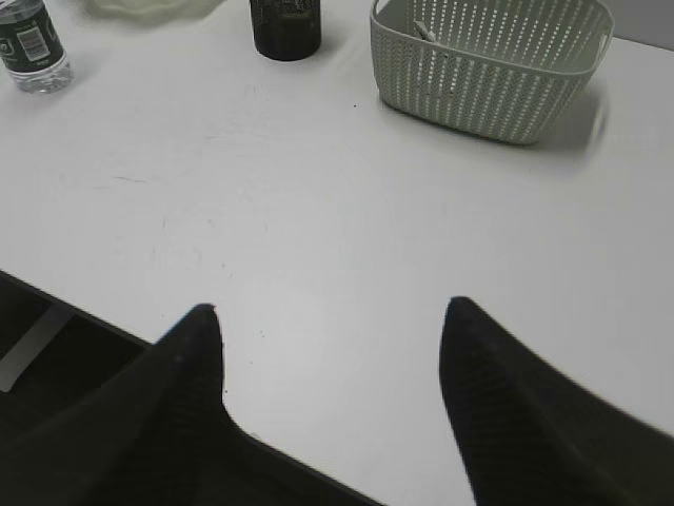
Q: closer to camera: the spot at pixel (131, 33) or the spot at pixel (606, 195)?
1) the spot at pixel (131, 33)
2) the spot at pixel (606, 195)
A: 2) the spot at pixel (606, 195)
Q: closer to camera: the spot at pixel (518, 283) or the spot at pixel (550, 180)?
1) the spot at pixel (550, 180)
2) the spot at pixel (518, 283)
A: 2) the spot at pixel (518, 283)
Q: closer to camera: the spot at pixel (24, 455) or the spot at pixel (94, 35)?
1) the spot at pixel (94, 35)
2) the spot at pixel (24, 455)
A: 2) the spot at pixel (24, 455)
